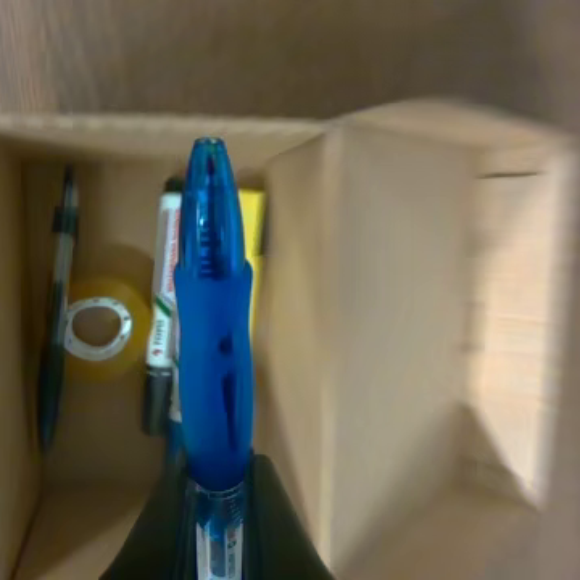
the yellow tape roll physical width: 4.3 centimeters.
